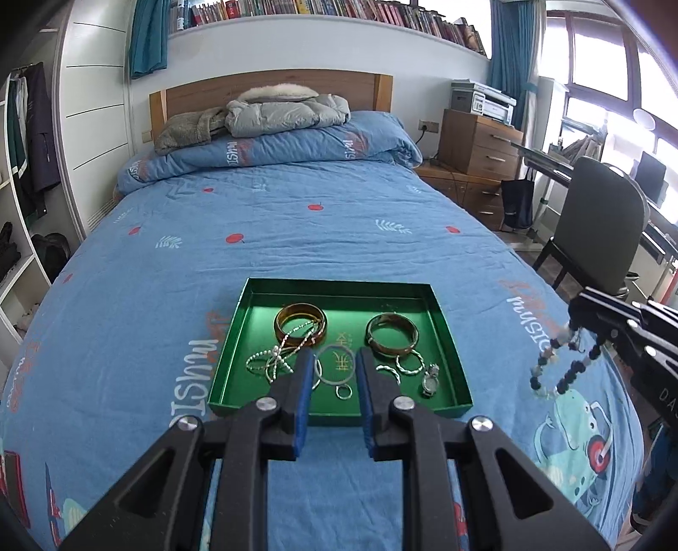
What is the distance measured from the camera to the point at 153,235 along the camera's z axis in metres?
0.571

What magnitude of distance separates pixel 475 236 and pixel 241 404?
69.4 centimetres

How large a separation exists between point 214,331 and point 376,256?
13.51 inches

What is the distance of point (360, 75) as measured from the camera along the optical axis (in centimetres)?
123.2

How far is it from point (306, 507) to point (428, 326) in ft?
0.992

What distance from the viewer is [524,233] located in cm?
162.5

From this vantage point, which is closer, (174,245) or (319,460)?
(319,460)

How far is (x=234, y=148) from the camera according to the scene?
990mm

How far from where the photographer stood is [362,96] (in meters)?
1.320

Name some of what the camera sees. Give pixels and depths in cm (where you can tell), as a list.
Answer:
- dark chair [601,229]
- thin silver ring bangle [324,373]
- small watch [430,382]: 29.4 cm
- printer [483,104]: 120.4 cm
- silver chain [271,360]
- green tray [445,329]: 34.6 cm

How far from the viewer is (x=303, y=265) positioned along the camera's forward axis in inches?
19.39

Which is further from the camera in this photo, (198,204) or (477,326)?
(198,204)

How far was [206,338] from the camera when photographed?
0.342 metres

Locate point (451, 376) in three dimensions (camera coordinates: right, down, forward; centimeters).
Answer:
(15.4, 11.9, 30.5)

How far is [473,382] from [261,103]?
135.2 cm

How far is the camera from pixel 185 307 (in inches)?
15.24

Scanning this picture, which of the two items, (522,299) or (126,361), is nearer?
(126,361)

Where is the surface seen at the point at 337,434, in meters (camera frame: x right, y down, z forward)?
(0.003, 0.163, 0.253)
